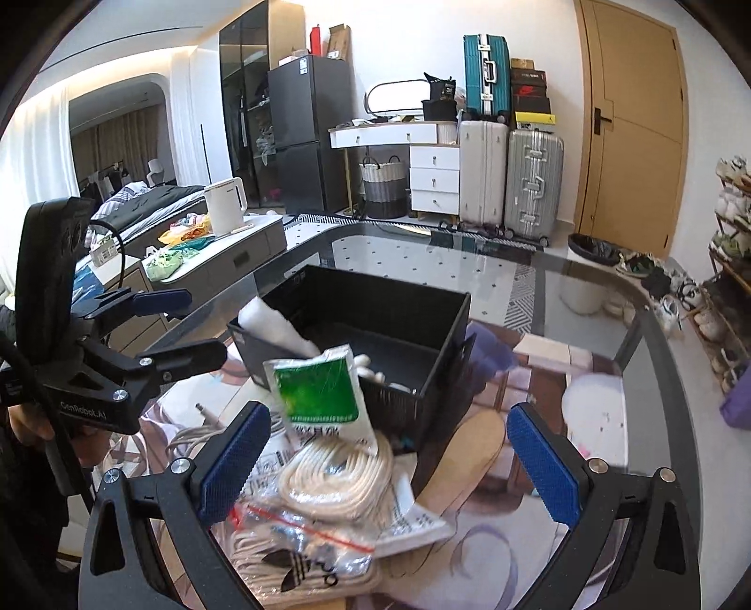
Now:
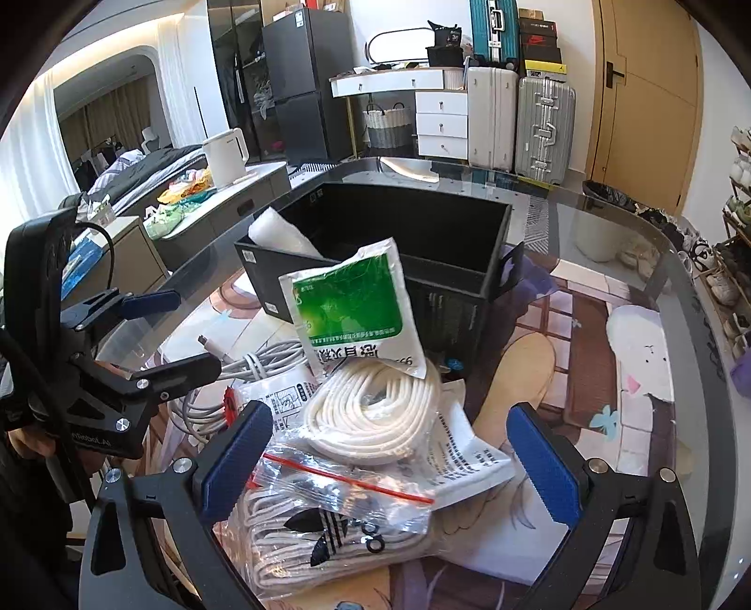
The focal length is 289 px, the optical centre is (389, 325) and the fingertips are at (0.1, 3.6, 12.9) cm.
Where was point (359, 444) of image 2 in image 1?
[320, 504]
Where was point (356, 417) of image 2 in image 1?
[319, 483]
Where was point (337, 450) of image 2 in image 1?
[304, 507]
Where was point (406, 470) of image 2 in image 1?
[357, 527]
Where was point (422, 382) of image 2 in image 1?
[375, 458]
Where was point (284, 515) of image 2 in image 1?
[261, 553]
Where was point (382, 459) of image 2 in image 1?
[338, 517]
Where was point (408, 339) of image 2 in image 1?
[362, 425]
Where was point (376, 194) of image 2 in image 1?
[352, 280]
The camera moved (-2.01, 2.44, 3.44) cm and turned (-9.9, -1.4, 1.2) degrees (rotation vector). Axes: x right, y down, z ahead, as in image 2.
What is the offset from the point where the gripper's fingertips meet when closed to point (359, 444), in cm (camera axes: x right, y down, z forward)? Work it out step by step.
In image 1: (320, 504)
Lens distortion: too large to triangulate
Estimated depth ≈ 11.4 cm
Right of the camera ≈ -1.3 cm
Down from the camera ≈ 5.0 cm
Offset = (right, down, depth) - fingertips = (-1.3, 5.0, 11.4) - (0.1, 3.6, 12.9) = (-1.4, 1.4, -1.5) cm
Between the fingers? yes
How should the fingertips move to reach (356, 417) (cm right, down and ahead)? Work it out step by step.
In image 1: (319, 483)
Lens distortion: too large to triangulate
Estimated depth ≈ 12.2 cm
Right of the camera ≈ -1.5 cm
Down from the camera ≈ 4.1 cm
Offset = (right, down, depth) - fingertips = (-1.5, 4.1, 12.2) - (0.1, 3.6, 12.9) = (-1.6, 0.5, -0.7) cm
Between the fingers? yes
